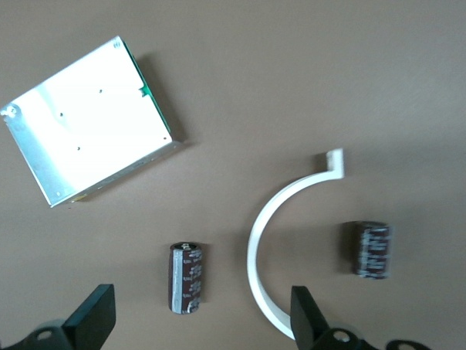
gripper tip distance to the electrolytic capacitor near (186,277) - 115 mm
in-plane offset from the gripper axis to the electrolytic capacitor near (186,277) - 22 mm to the left, 29 mm down
